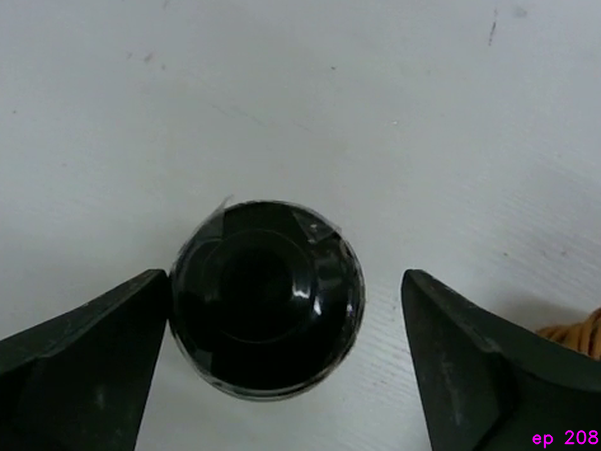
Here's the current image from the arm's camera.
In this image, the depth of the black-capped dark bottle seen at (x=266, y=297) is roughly 134 millimeters.
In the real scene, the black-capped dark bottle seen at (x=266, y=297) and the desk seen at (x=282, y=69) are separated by 180 millimeters, point to point.
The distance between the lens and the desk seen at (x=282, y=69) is 278 millimeters.
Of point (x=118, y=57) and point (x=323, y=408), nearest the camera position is point (x=323, y=408).
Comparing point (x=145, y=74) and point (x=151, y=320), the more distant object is point (x=145, y=74).
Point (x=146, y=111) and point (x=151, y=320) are 164 millimeters apart.
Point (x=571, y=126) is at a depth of 278 millimeters.
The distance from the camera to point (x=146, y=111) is 268 millimeters.
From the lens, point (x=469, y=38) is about 288 millimeters away.
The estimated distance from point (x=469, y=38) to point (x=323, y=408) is 222 millimeters.
